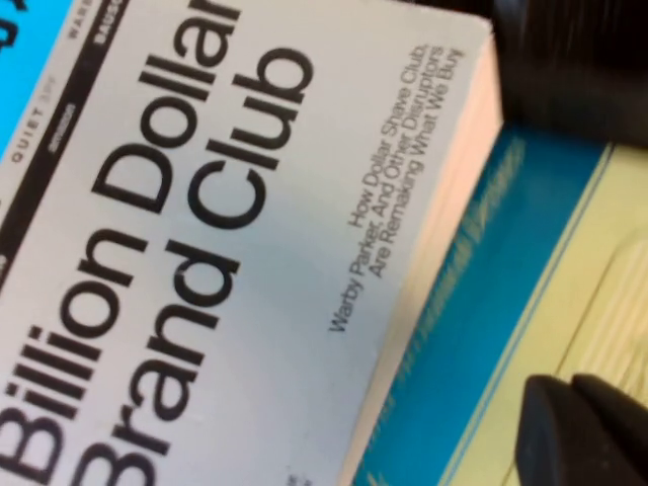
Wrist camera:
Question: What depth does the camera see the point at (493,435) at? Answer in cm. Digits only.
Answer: 17.5

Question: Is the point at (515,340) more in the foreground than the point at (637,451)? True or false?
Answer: false

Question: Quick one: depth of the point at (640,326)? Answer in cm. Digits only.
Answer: 17.0

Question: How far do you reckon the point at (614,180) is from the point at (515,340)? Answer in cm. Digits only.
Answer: 5.8

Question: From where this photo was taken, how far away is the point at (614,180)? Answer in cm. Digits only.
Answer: 18.8

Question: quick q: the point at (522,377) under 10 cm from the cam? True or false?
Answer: false

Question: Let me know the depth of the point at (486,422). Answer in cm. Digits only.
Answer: 17.7

